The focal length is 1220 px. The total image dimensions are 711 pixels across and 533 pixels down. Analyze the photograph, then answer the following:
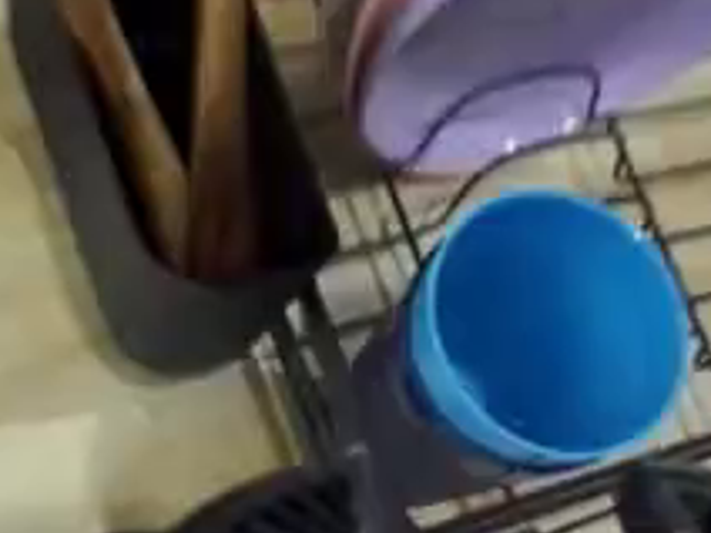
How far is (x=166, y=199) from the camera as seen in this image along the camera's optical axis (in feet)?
1.176

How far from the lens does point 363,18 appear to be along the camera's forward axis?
40.5 centimetres

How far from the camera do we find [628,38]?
49.6 centimetres

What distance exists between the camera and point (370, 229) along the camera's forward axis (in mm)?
487

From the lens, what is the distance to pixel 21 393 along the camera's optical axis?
0.411 metres

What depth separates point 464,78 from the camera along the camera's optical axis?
0.470 metres

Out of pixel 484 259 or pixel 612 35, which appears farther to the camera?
pixel 612 35

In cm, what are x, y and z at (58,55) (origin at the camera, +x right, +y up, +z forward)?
(-8.5, 6.0, 35.0)

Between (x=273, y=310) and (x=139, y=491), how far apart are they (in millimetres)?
101

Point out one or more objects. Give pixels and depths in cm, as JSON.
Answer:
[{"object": "bright blue cup", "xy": [534, 330], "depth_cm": 39.8}]

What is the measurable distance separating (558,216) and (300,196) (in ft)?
0.239

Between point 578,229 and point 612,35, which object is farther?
point 612,35

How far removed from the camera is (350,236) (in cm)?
48.2

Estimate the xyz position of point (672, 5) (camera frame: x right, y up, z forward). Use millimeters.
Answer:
(116, 95, 485)

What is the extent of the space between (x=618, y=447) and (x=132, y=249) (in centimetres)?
14.4

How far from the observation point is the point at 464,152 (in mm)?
496

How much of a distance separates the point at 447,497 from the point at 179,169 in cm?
14.5

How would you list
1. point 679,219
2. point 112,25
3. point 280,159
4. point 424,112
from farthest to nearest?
point 679,219
point 424,112
point 280,159
point 112,25
